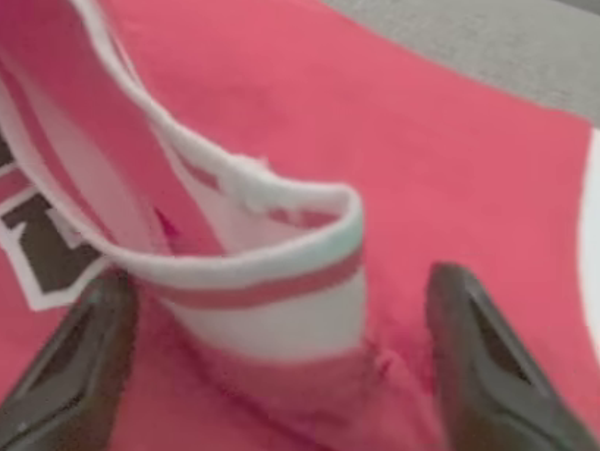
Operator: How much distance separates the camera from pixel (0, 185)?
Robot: 120 mm.
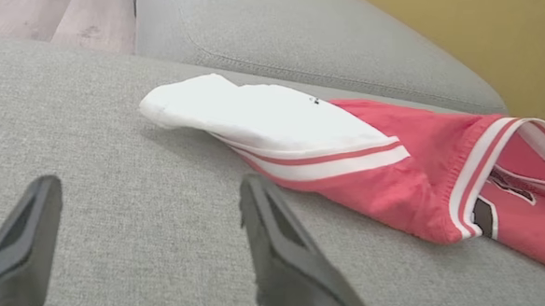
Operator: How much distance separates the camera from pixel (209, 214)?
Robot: 246 mm.
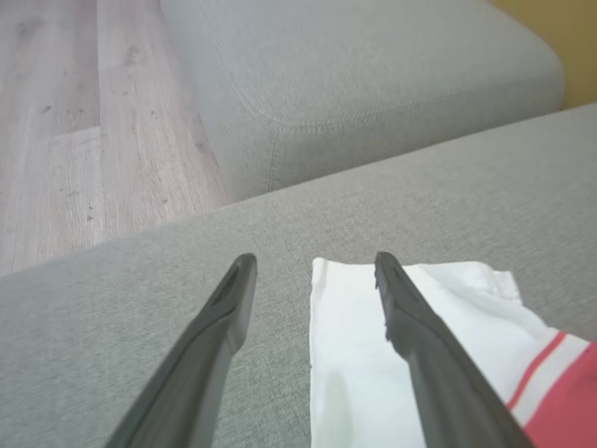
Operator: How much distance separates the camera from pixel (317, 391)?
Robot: 152 mm.
